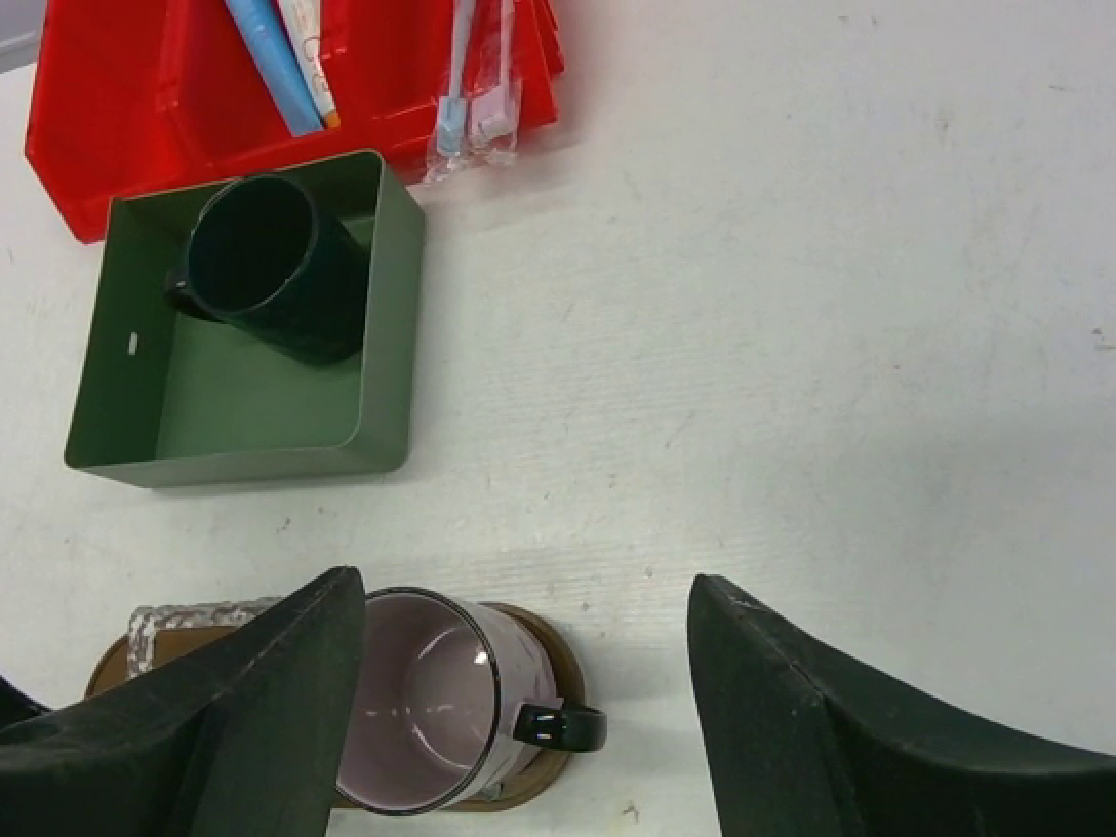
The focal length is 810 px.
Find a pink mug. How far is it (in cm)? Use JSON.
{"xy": [456, 702], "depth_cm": 40.0}
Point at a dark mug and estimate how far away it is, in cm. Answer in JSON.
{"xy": [269, 265], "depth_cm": 50.0}
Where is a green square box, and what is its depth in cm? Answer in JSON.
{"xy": [187, 401], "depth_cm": 54.3}
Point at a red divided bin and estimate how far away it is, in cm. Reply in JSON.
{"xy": [187, 111], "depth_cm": 50.7}
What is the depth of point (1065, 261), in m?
0.385
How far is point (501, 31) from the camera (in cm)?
47.6
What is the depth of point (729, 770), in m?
0.120
